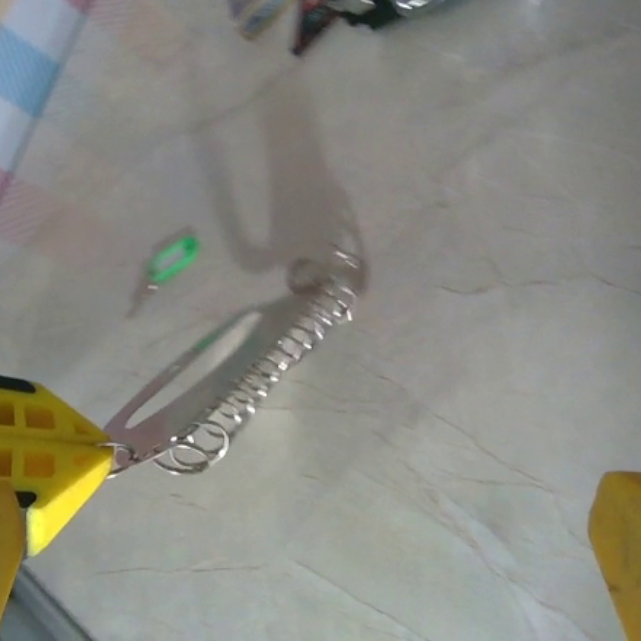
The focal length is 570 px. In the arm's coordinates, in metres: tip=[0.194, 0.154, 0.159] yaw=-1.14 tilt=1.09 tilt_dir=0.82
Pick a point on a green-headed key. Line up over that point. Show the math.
Green-headed key: pixel (172, 258)
Spot straight below the gripper: (561, 558)
Error right in the picture ≈ -0.229 m
Error up in the picture ≈ 0.213 m
Picture right, in the arm's axes = (cos(yaw), sin(yaw)) = (cos(-1.14), sin(-1.14)) = (0.418, -0.909)
Picture up, in the arm's axes = (-sin(yaw), cos(yaw)) = (0.909, 0.418)
Move = error right · picture right + error up · picture up = -0.229 · (0.418, -0.909) + 0.213 · (0.909, 0.418) = (0.098, 0.297) m
Goal = tip + move = (0.194, 0.154) + (0.098, 0.297) = (0.292, 0.451) m
Distance to move = √(0.098² + 0.297²) = 0.313 m
Already lined up (within 0.02 m)? 0.313 ≥ 0.02, so no
